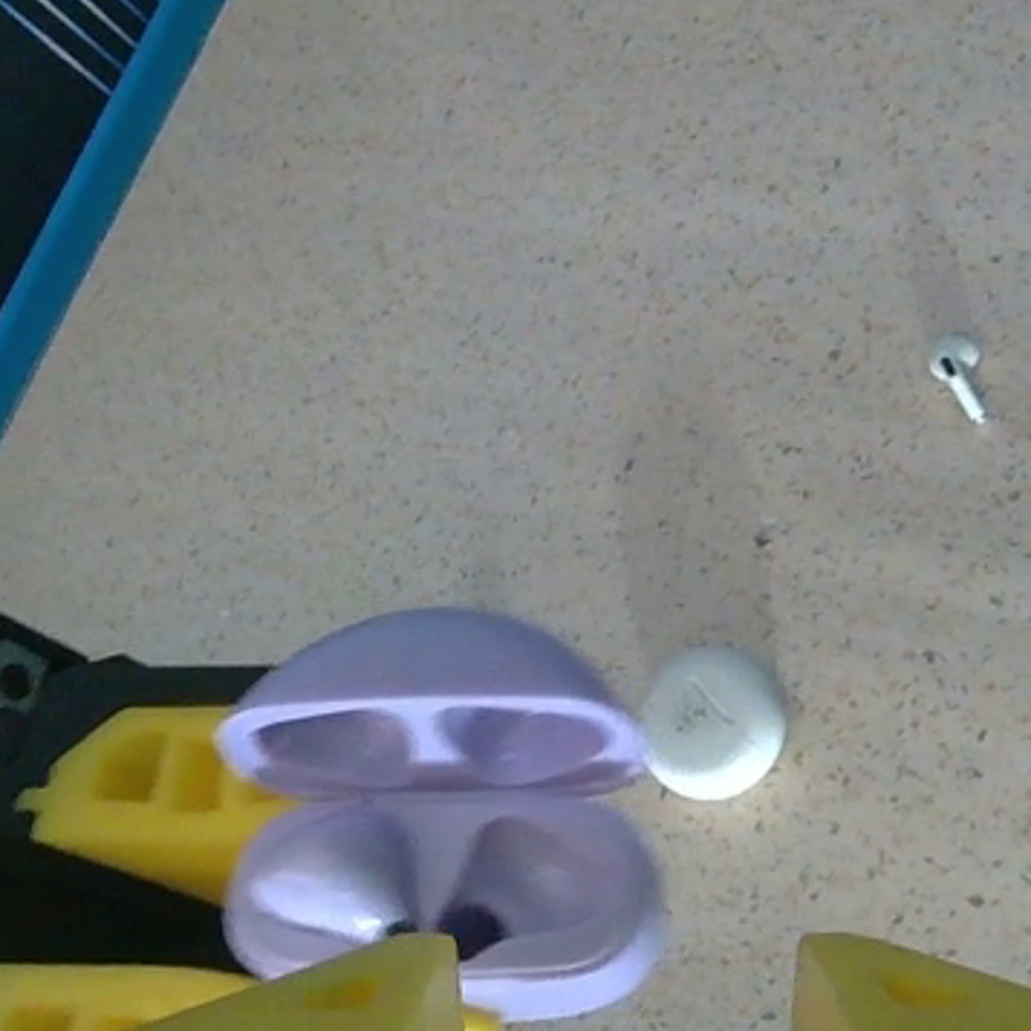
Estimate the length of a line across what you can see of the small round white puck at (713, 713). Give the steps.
Real span ≈ 4.7 cm
Opposite edges: (703, 649), (728, 797)
Span in the image = √((728 − 703)² + (797 − 649)²) = 150 px
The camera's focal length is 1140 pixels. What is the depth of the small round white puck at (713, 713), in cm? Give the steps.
Distance from the camera = focal length × real span / span in the image = 1140 × 4.7 / 150 = 35.7 cm
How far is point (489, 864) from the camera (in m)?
0.125
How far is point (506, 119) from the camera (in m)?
0.529
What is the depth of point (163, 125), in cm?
66.4
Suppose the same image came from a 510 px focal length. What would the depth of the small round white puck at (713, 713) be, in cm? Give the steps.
Distance from the camera = focal length × real span / span in the image = 510 × 4.7 / 150 = 16.0 cm
